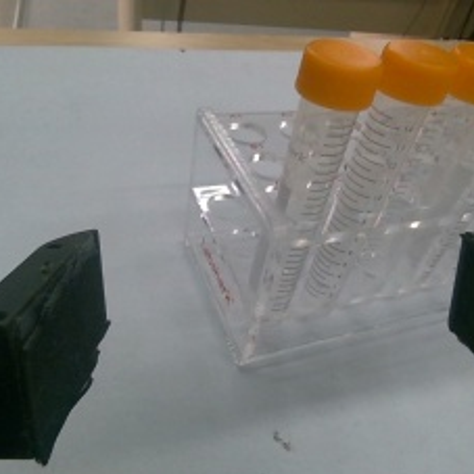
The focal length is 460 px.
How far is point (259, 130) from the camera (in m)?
0.185
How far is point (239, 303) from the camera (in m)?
0.181
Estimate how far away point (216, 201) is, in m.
0.202
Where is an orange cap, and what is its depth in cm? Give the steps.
Position in the image: (337, 76)
Endpoints: (302, 65), (375, 84)
Apparent size = √((375 - 302)² + (84 - 65)²) = 75 px
Actual size ≈ 1.9 cm
Depth = focal length · actual size / apparent size = 460 · 1.9 / 75 = 11.7 cm
